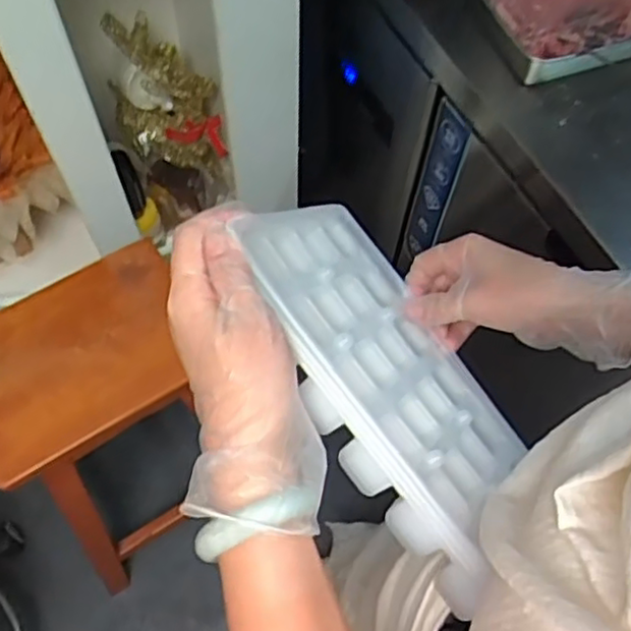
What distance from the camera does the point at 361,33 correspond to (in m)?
1.172

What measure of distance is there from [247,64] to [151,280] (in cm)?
34.9

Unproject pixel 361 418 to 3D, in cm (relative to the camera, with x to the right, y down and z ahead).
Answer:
(2.4, 5.4, 36.1)

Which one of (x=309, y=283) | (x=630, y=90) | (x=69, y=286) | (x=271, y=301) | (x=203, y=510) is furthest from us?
(x=69, y=286)

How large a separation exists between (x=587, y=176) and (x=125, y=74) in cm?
74.3

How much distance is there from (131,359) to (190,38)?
0.568 meters

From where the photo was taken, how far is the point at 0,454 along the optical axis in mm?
849

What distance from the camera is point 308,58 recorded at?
121.4 cm

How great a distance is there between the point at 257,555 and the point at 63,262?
111.6 cm

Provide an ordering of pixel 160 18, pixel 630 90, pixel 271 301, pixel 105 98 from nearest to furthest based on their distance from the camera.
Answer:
pixel 271 301 < pixel 630 90 < pixel 160 18 < pixel 105 98

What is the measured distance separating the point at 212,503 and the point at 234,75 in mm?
868

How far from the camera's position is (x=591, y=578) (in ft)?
0.741

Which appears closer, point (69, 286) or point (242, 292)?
point (242, 292)

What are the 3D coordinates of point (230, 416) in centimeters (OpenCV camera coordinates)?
(-4.0, 4.8, 32.8)

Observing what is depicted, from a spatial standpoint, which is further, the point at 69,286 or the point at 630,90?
the point at 69,286

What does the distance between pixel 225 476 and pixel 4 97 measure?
0.930 meters

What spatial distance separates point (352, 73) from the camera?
111.4 cm

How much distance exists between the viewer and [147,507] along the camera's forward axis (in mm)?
1501

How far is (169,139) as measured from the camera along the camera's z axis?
3.808 feet

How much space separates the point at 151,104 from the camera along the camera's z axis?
116.6 centimetres

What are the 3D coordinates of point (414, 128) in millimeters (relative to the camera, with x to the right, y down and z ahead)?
(151, -282, 1061)

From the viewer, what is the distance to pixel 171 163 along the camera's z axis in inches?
47.40

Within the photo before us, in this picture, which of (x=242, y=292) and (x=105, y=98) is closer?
(x=242, y=292)
